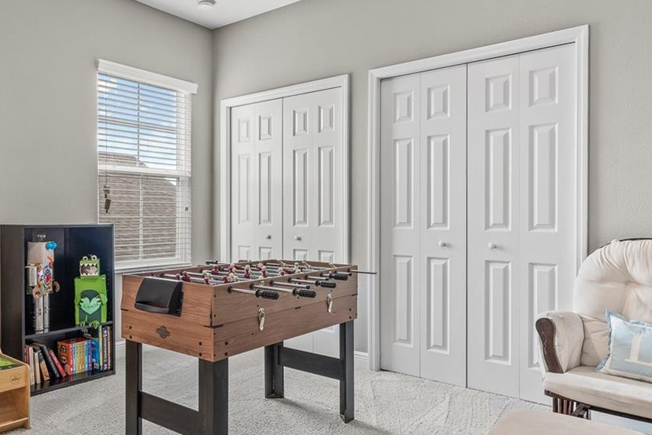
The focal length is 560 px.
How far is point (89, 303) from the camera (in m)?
3.898
